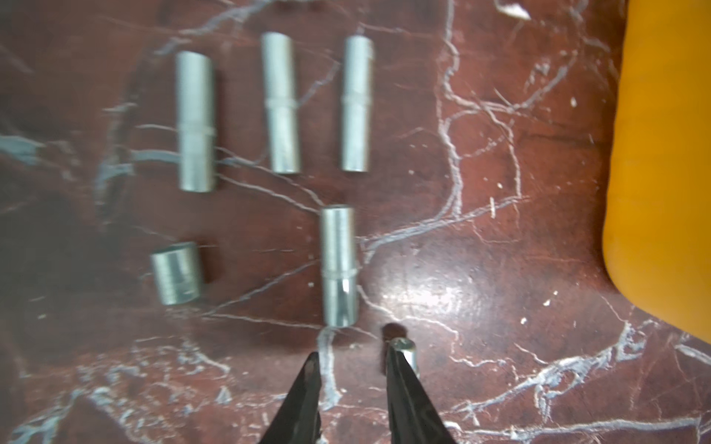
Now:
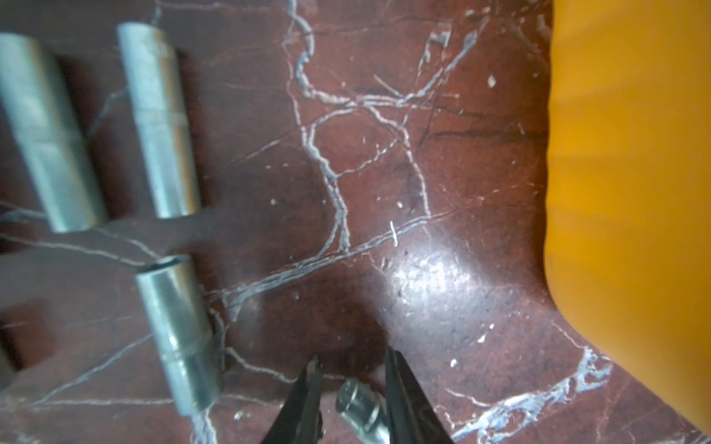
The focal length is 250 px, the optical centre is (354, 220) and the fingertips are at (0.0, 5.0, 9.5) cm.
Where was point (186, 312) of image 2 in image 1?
[347, 245]
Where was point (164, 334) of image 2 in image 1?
[332, 257]
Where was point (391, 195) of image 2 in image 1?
[494, 177]
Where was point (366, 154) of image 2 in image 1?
[481, 144]
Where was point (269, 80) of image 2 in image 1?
[424, 84]
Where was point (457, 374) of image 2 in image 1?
[525, 331]
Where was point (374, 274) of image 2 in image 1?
[474, 238]
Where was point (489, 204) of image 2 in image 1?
[563, 192]
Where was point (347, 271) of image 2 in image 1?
[455, 233]
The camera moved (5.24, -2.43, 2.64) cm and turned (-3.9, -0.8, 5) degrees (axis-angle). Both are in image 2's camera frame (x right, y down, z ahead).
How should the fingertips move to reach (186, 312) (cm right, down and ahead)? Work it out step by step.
Same point in image 1: (347, 245)
Lens distortion: small
Corrected for the turn = (347, 245) rotated by (3.9, 0.8, -5) degrees = (352, 228)
Parallax in x = 352 − 186 = 166 px
Pixels from centre = 352 − 354 = -2 px
Depth = (focal length × move right − pixels from centre × move ahead) ÷ parallax = (250 × 5.24 − (-2) × 2.64) ÷ 166 = (1310 − (-5.28)) ÷ 166 = 1315.28 ÷ 166 = 7.9 cm
Right of the camera ≈ -5.4 cm
Down from the camera ≈ 2.7 cm
From the fingertips = (right, down, depth) − fingertips = (-5.4, 2.7, 7.9) − (0.0, 5.0, 9.5) = (-5.4, -2.3, -1.6) cm
Between the fingers? no
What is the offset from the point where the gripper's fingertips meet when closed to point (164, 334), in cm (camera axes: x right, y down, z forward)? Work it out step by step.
Same point in image 1: (332, 257)
Lens distortion: small
Corrected for the turn = (332, 257) rotated by (3.9, 0.8, -5) degrees = (338, 241)
Parallax in x = 338 − 164 = 174 px
Pixels from centre = 338 − 354 = -16 px
Depth = (focal length × move right − pixels from centre × move ahead) ÷ parallax = (250 × 5.24 − (-16) × 2.64) ÷ 174 = (1310 − (-42.24)) ÷ 174 = 1352.24 ÷ 174 = 7.8 cm
Right of the camera ≈ -6.0 cm
Down from the camera ≈ 3.3 cm
From the fingertips = (right, down, depth) − fingertips = (-6.0, 3.3, 7.8) − (0.0, 5.0, 9.5) = (-6.0, -1.7, -1.7) cm
Between the fingers? no
